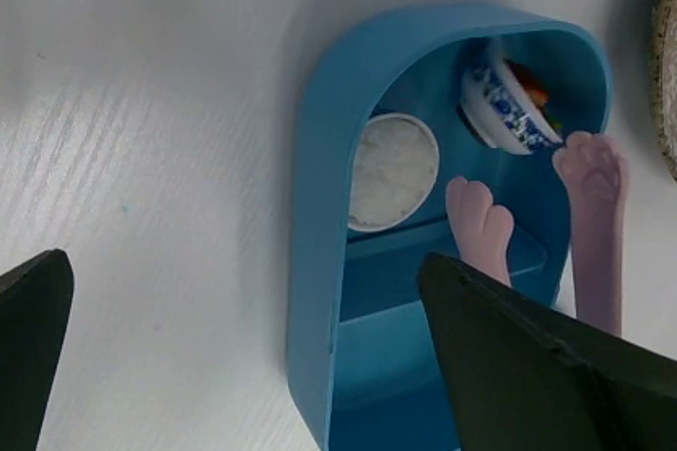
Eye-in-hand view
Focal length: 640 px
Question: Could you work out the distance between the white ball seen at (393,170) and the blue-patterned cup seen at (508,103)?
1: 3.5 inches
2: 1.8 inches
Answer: 2

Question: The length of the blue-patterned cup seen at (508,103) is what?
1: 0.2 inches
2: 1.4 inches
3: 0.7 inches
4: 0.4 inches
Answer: 2

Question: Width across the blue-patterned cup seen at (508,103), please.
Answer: 0.8 inches.

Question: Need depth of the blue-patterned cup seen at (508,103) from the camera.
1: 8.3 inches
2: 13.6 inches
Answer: 1

